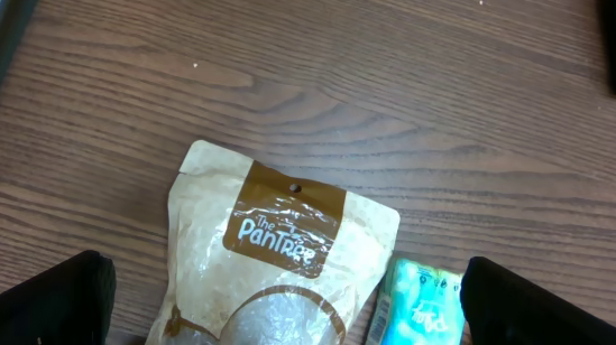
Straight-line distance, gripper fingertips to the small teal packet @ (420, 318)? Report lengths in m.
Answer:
0.177m
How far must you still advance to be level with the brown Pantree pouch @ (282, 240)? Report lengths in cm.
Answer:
10.9cm
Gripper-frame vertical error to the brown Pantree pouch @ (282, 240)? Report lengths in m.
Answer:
down by 0.083m
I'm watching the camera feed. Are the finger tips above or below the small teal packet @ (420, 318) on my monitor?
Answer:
above
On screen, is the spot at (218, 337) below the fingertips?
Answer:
yes
